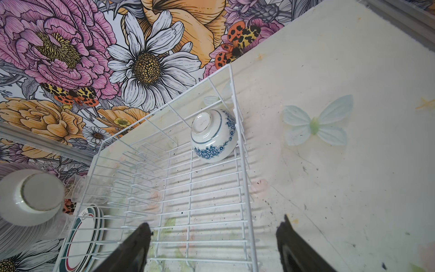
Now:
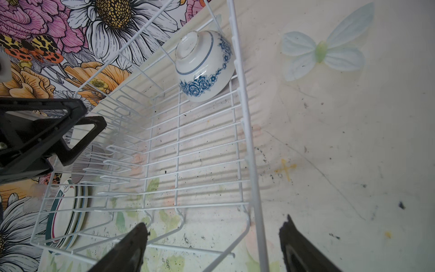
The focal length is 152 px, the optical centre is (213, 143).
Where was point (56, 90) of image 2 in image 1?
[85, 126]
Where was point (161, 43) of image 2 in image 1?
[180, 93]
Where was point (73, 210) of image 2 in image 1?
[91, 241]
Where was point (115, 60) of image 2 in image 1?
[141, 105]
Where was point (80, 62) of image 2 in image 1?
[111, 106]
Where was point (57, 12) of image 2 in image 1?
[103, 72]
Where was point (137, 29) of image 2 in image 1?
[163, 84]
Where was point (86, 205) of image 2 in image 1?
[102, 238]
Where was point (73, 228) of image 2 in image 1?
[88, 260]
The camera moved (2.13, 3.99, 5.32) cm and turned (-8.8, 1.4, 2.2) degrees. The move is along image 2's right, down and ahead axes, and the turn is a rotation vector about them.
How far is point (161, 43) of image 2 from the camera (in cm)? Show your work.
Match in image 1: (180, 93)
Lens distortion: small, but non-square pixels can throw off triangulation
Estimated depth ≈ 47.8 cm
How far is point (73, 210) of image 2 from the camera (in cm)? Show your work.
Match in image 1: (91, 241)
Lens distortion: small, but non-square pixels can throw off triangulation
Estimated depth ≈ 39.8 cm
